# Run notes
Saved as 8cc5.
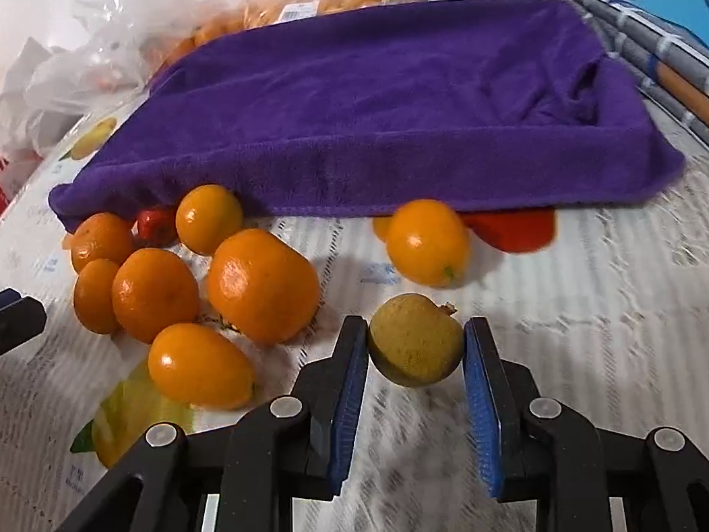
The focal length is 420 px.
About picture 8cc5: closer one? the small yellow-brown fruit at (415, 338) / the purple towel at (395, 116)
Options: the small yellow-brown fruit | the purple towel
the small yellow-brown fruit
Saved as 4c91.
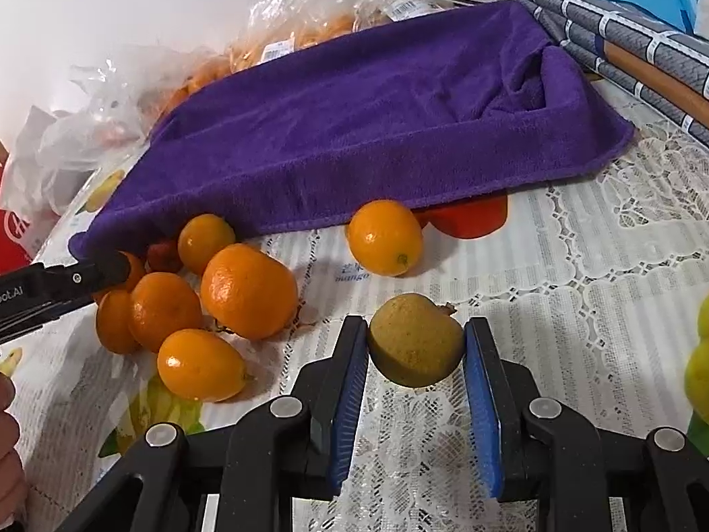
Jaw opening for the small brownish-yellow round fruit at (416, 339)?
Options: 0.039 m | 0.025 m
0.025 m
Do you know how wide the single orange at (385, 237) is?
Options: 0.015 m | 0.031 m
0.031 m
